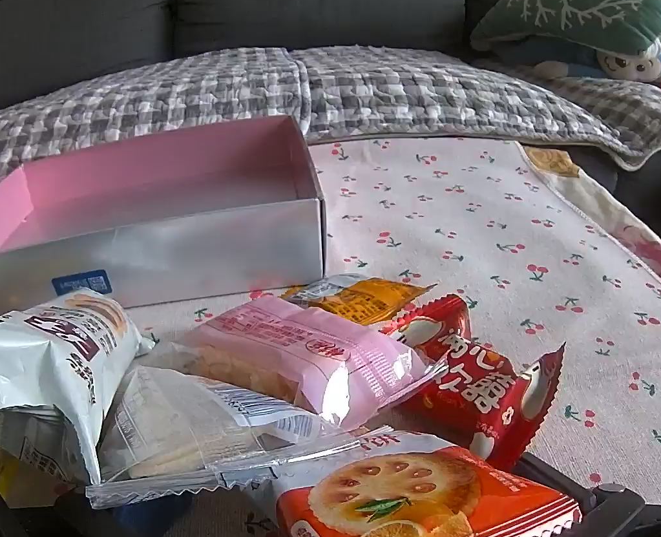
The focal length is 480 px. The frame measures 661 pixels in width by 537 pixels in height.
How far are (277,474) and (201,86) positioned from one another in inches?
17.39

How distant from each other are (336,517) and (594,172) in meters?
0.497

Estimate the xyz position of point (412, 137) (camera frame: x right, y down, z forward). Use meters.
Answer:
(0.074, -0.122, 0.431)

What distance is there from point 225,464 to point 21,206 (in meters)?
0.389

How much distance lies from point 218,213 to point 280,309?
7.5cm

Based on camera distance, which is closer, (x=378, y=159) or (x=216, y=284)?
(x=216, y=284)

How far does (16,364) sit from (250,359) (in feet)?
0.249

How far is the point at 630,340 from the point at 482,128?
0.281m

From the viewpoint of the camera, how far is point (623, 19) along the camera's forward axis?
0.513 metres

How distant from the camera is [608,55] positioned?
0.598 m

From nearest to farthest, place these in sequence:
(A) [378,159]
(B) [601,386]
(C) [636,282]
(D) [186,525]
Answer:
(D) [186,525] < (B) [601,386] < (C) [636,282] < (A) [378,159]

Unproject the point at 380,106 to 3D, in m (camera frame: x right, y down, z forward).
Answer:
(0.045, -0.152, 0.431)

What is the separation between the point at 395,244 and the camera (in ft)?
0.930

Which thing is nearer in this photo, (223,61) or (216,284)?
(216,284)

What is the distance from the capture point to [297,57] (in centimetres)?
74.8

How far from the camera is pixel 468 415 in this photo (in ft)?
0.446

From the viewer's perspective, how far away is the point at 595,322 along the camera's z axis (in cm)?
21.0

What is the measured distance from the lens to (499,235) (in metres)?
0.292

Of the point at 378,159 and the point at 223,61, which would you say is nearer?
the point at 378,159

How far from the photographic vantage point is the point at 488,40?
80.1 centimetres

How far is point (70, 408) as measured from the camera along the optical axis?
0.083 m

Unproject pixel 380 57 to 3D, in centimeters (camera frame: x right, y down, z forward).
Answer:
(7.5, -33.3, 70.6)

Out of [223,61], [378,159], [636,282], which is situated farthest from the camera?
[223,61]
